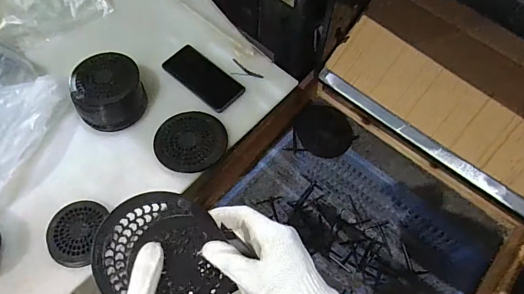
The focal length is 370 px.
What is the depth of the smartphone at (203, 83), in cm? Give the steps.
Edge pixels: (173, 54), (233, 103)
Actual size across the view ≈ 15.0 cm
Size in the image = √((233 - 173)² + (103 - 54)²) = 77 px
Depth = focal length · actual size / size in the image = 370 · 15.0 / 77 = 72.1 cm
